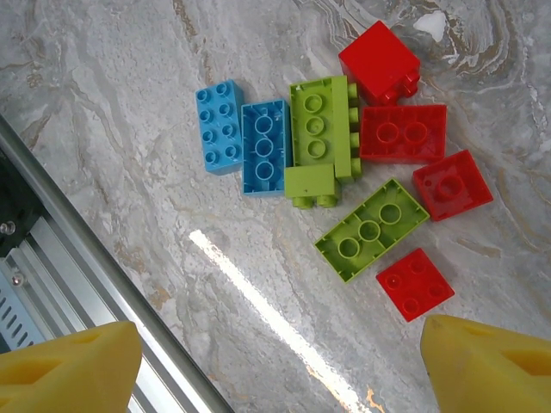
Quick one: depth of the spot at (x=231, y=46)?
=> 10.6 inches
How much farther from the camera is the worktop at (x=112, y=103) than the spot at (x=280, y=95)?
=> 2.1 inches
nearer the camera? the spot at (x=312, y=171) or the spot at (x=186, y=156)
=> the spot at (x=312, y=171)
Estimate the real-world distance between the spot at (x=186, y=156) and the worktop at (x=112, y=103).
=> 3.9 inches
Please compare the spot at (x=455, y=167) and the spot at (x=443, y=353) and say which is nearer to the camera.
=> the spot at (x=443, y=353)
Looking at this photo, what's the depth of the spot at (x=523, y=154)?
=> 7.8 inches
